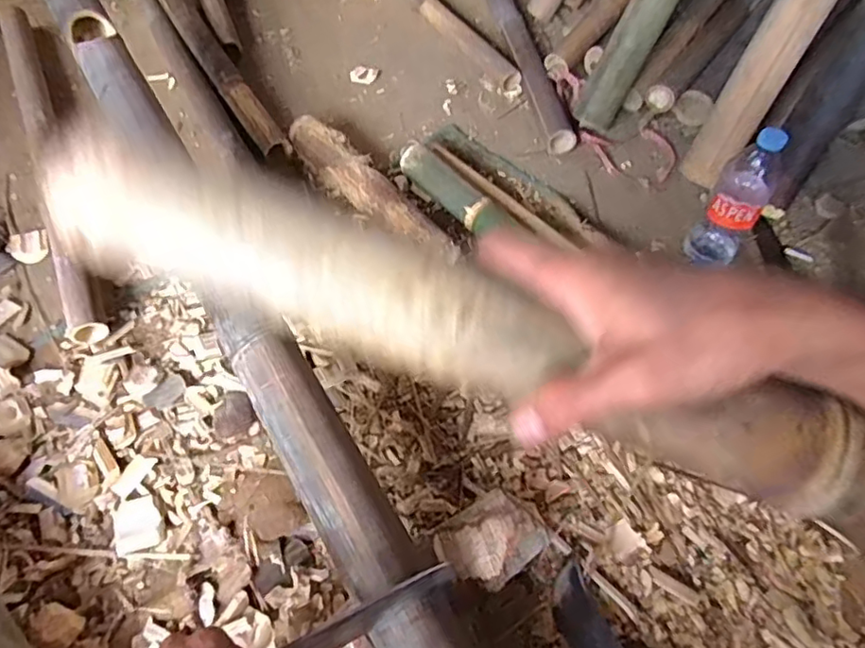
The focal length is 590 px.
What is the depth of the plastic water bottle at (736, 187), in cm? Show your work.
Edge pixels: (778, 127), (702, 264)
Physical span ~ 21.6 cm
Span in the image = sqrt((778 - 702)**2 + (264 - 127)**2) = 157 px
Distance from the camera = focal length * physical span / span in the image = 590 * 21.6 / 157 = 81.2 cm
